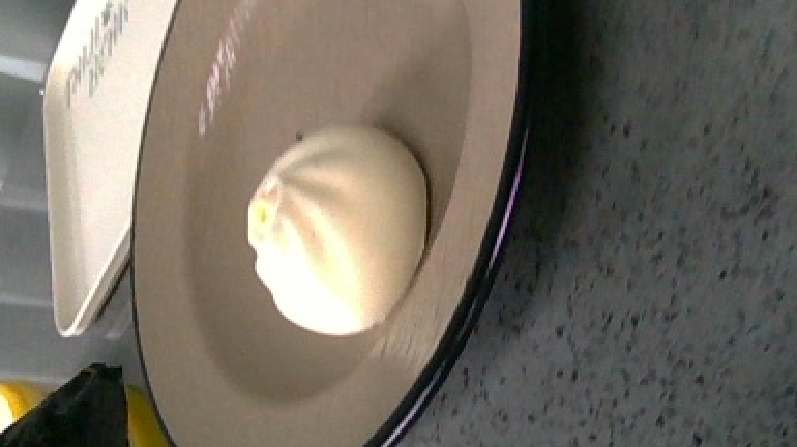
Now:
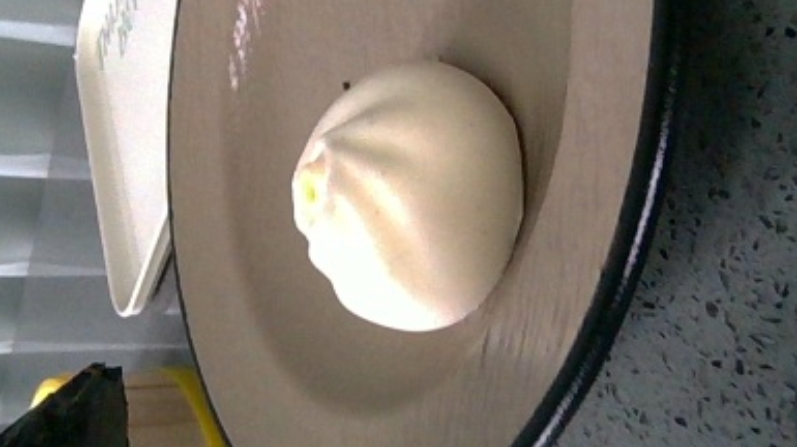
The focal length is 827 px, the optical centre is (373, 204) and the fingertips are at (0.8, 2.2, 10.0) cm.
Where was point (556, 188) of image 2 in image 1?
[446, 224]
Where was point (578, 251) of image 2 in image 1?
[456, 268]
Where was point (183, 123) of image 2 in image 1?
[153, 158]
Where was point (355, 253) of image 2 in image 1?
[293, 268]
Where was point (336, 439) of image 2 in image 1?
[260, 424]
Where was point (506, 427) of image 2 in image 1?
[396, 398]
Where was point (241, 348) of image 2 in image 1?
[185, 352]
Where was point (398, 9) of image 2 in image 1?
[346, 82]
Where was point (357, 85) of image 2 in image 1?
[307, 137]
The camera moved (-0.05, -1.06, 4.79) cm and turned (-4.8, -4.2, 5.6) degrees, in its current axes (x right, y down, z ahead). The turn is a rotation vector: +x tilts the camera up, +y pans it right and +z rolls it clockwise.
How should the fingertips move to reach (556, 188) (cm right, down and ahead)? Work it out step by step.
Match in image 1: (446, 224)
Lens distortion: small
Corrected for the turn = (446, 224) rotated by (4.8, 4.2, -5.6) degrees = (506, 144)
Parallax in x = 506 - 556 = -50 px
Pixels from centre = 506 - 373 = 133 px
Depth = (focal length * move right - pixels from centre * move ahead) / parallax = (827 * (-0.05) - 133 * 4.79) / (-50) = (-41.35 - 637.07) / (-50) = -678.42 / (-50) = 13.6 cm
Right of the camera = (x - centre x) * depth / focal length = (556 - 373) * 13.6 / 827 = 3.0 cm
Down from the camera = (y - centre y) * depth / focal length = (188 - 204) * 13.6 / 827 = -0.3 cm
Offset = (right, down, depth) - fingertips = (3.0, -0.3, 13.6) - (0.8, 2.2, 10.0) = (2.2, -2.5, 3.6) cm
Would the fingertips close on that exact spot? no
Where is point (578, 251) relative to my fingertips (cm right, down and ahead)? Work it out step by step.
Match in image 1: (456, 268)
Lens distortion: small
Corrected for the turn = (456, 268) rotated by (4.8, 4.2, -5.6) degrees = (520, 188)
Parallax in y = 188 - 251 = -63 px
Pixels from centre = 188 - 204 = -16 px
Depth = (focal length * move down - pixels from centre * move ahead) / parallax = (827 * (-1.06) - (-16) * 4.79) / (-63) = (-876.62 - (-76.64)) / (-63) = -799.98 / (-63) = 12.7 cm
Right of the camera = (x - centre x) * depth / focal length = (578 - 373) * 12.7 / 827 = 3.1 cm
Down from the camera = (y - centre y) * depth / focal length = (251 - 204) * 12.7 / 827 = 0.7 cm
Offset = (right, down, depth) - fingertips = (3.1, 0.7, 12.7) - (0.8, 2.2, 10.0) = (2.3, -1.5, 2.7) cm
Would the fingertips close on that exact spot? no
